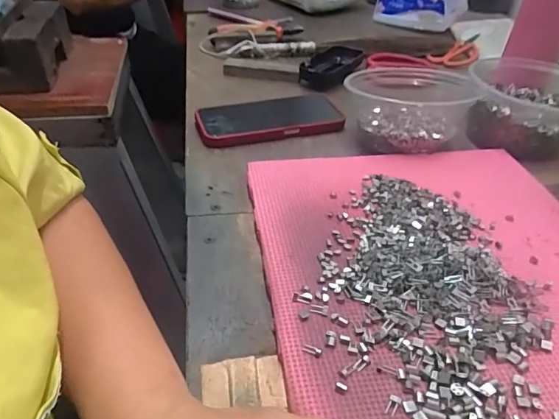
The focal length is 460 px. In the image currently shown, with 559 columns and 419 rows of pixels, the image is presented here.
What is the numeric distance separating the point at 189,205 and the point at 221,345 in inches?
6.23

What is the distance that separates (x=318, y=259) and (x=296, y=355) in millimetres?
87

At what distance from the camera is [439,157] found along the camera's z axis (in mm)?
483

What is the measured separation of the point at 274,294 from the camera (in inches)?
12.79

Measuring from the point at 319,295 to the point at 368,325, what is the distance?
0.039 metres

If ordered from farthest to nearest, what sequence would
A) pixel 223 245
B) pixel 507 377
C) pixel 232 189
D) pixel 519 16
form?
pixel 519 16, pixel 232 189, pixel 223 245, pixel 507 377

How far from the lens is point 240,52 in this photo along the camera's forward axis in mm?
724

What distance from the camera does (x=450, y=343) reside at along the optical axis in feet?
0.961

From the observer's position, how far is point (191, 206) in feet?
1.373

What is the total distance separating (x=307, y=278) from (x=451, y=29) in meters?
0.641

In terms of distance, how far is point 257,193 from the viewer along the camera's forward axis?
0.422m

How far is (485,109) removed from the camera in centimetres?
51.0

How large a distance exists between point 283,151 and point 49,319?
13.42 inches

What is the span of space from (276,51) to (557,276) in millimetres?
523

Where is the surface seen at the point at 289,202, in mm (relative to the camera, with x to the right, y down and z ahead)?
(8, -6, 406)

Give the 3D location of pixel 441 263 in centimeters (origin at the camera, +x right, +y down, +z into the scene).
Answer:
(11.7, 4.1, 34.0)

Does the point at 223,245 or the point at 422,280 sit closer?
the point at 422,280

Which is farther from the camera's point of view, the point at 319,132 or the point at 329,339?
the point at 319,132

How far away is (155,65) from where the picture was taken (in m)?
1.336

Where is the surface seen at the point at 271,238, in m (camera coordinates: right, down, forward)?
(-0.007, 0.025, 0.371)

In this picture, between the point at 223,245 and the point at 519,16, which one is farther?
the point at 519,16

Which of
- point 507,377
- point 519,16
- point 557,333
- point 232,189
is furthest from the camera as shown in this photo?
point 519,16

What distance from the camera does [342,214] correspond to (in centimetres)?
39.2
